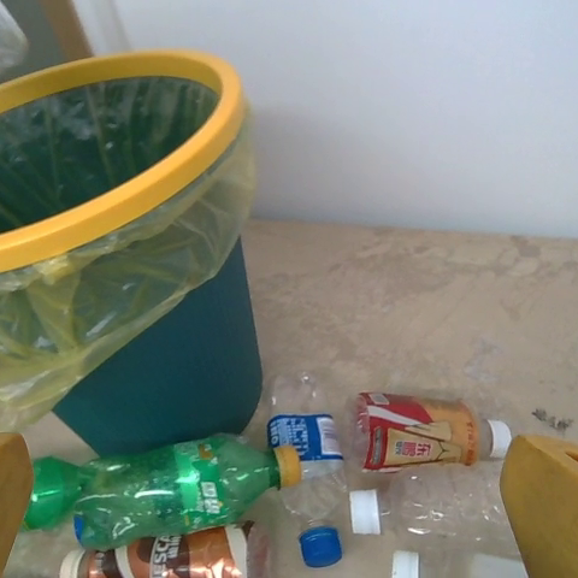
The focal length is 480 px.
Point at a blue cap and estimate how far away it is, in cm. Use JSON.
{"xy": [319, 547], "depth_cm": 35.1}
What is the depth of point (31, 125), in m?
0.421
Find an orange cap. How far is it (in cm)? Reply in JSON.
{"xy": [289, 466], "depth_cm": 35.3}
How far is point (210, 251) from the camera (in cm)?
30.0
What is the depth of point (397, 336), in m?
0.519
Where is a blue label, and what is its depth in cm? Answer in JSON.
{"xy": [304, 436], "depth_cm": 40.2}
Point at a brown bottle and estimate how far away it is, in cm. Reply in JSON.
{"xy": [169, 556], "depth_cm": 33.6}
